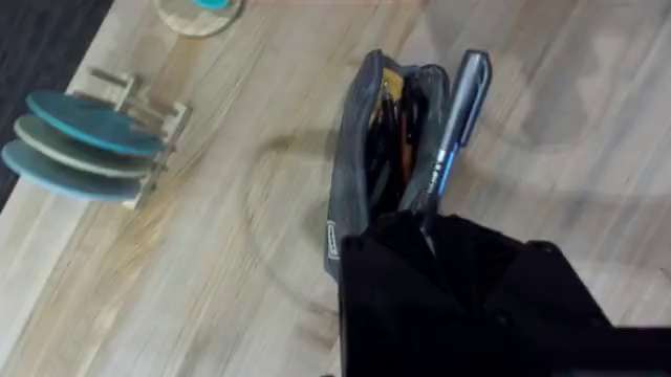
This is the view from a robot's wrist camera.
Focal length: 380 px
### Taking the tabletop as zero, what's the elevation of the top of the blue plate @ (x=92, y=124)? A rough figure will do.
0.12 m

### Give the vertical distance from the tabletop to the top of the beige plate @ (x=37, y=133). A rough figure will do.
0.12 m

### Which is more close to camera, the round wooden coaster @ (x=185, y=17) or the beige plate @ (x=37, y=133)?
The beige plate

